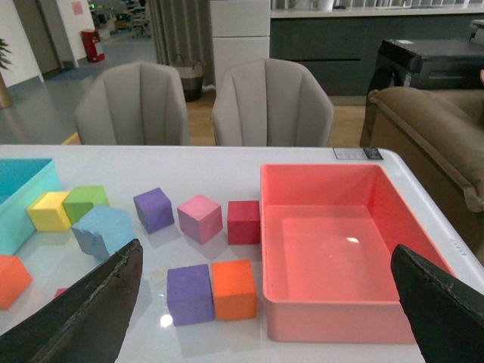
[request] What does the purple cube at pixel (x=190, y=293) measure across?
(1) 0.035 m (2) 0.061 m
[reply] (2)
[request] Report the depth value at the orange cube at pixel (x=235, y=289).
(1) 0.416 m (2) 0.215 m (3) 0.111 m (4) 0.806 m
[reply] (1)
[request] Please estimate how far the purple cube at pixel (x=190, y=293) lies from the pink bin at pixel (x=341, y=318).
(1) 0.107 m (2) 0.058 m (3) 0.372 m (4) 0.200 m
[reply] (4)
